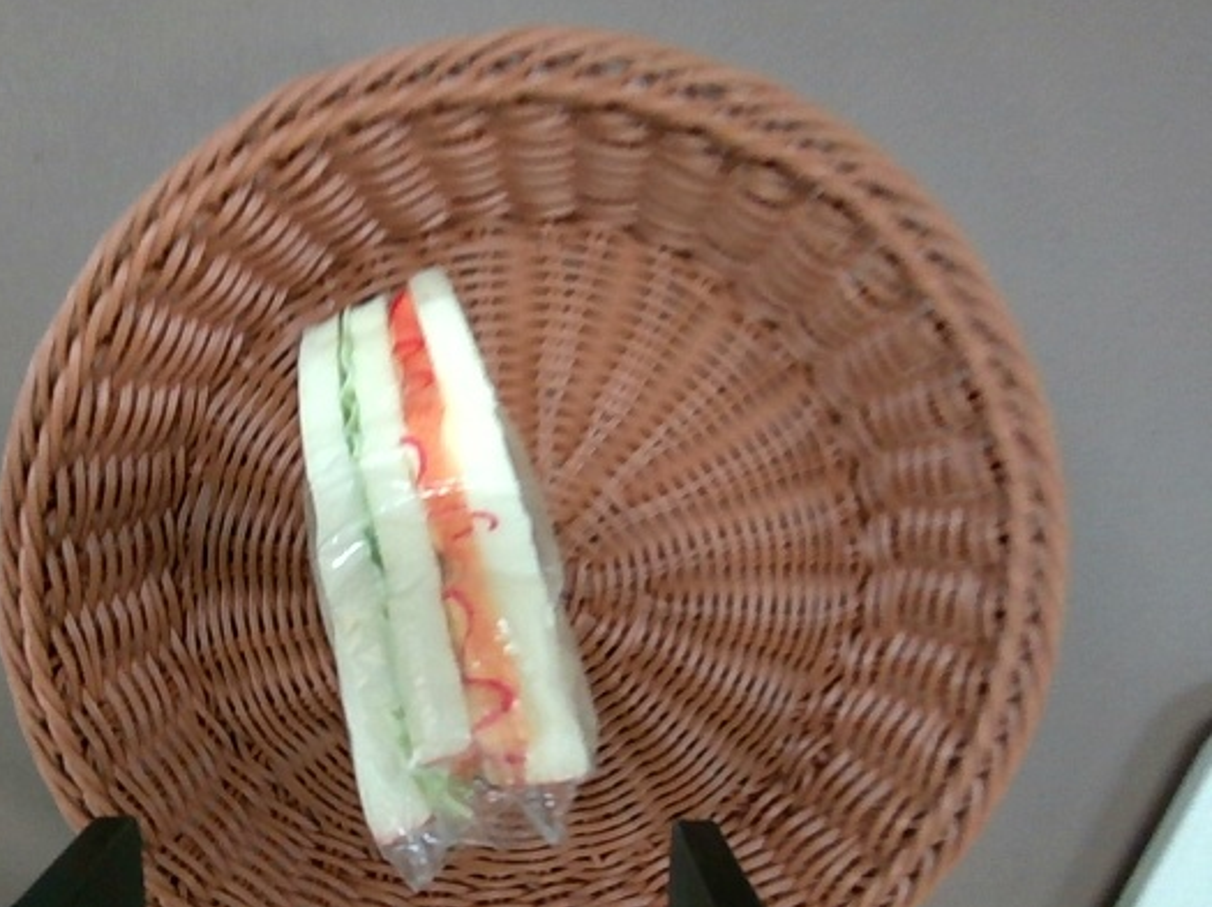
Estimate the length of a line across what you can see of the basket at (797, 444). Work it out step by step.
Actual span ≈ 28.9 cm
Opposite edges: (45, 776), (1003, 307)
Apparent span = √((1003 - 45)² + (776 - 307)²) = 1067 px
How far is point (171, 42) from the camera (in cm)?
26.9
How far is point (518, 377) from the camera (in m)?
0.27
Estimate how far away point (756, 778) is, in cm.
29.5
